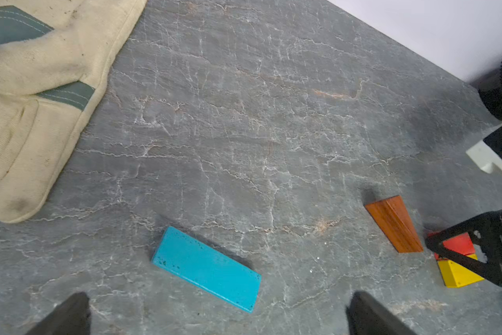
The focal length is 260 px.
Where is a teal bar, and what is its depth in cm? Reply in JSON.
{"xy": [183, 256], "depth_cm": 21.0}
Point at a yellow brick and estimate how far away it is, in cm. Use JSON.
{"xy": [457, 275], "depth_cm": 31.4}
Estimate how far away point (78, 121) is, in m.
0.219
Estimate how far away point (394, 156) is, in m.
0.369
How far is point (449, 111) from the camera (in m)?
0.468
